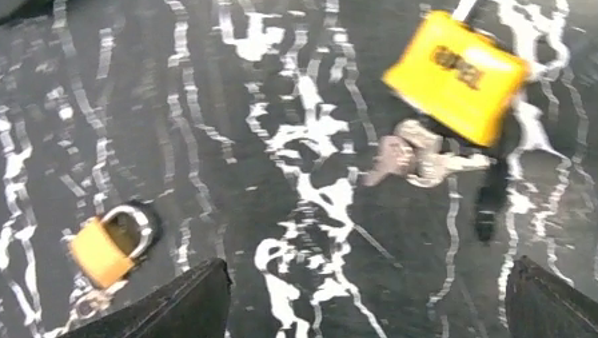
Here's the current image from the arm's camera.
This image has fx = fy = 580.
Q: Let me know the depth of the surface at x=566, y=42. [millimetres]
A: Looks like 219mm.
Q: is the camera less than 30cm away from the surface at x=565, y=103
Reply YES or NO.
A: YES
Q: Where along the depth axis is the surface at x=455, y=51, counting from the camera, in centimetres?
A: That's 21.5cm.
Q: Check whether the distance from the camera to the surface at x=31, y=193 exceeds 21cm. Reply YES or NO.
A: YES
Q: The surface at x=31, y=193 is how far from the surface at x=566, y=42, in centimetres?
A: roughly 32.9cm
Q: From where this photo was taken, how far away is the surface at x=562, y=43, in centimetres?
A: The camera is 22.0cm from the surface at x=562, y=43.
